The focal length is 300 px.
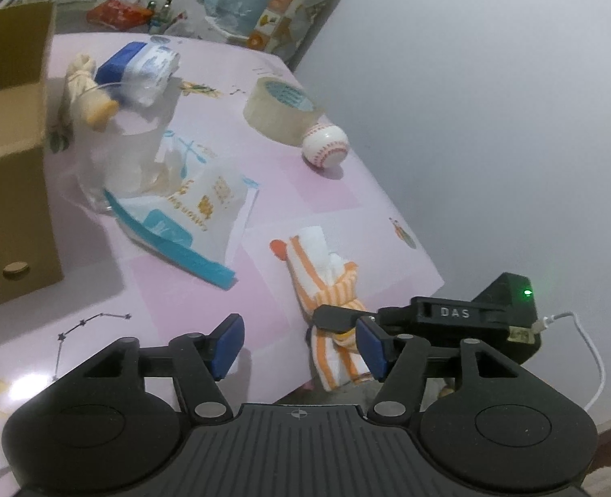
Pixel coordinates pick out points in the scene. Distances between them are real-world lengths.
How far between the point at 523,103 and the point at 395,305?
686mm

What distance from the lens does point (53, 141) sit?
0.639ft

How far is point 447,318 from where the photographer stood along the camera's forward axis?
172 mm

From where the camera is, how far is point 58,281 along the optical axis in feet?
0.483

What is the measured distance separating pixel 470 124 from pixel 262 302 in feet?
2.517

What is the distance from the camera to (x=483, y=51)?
586 millimetres

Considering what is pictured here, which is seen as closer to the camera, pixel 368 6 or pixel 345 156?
pixel 345 156

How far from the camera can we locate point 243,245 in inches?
9.68

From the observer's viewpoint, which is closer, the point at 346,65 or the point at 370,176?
the point at 370,176

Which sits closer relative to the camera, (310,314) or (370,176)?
(310,314)

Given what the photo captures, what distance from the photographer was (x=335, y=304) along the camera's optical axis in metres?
0.214

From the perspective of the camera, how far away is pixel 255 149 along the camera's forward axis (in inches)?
13.19

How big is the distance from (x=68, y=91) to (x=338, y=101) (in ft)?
3.062

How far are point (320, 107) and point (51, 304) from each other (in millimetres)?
378

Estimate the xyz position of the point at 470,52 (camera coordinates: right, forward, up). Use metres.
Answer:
(0.455, 0.615, 0.538)

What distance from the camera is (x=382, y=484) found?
0.039 m

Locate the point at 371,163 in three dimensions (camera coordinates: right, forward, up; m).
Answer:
(0.216, 0.956, 0.279)
